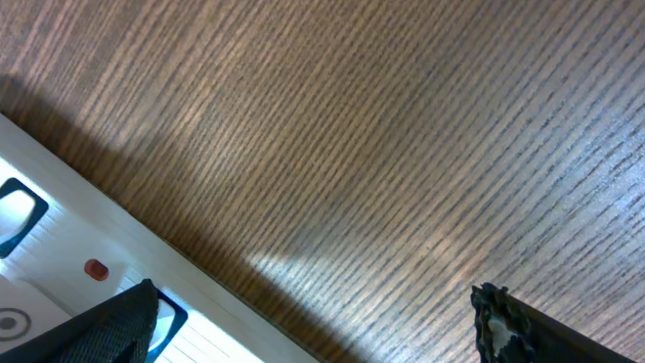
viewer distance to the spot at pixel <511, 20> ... 92 millimetres
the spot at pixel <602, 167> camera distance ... 96 millimetres
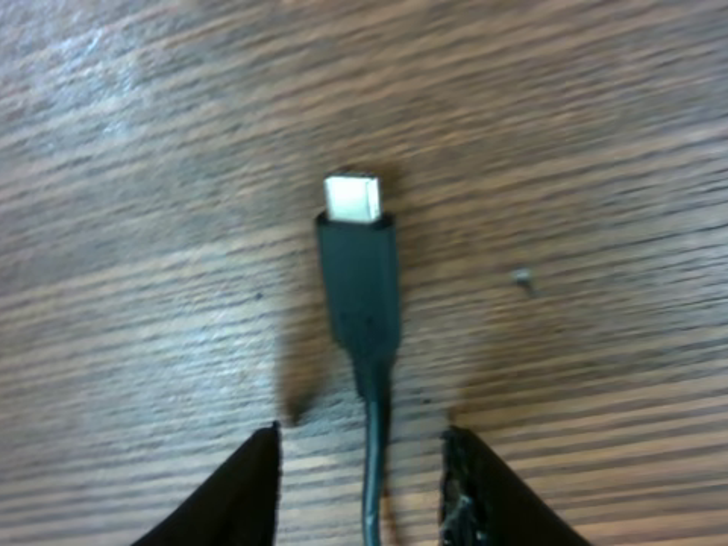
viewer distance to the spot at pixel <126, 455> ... 112 millimetres
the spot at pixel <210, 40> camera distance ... 67 millimetres
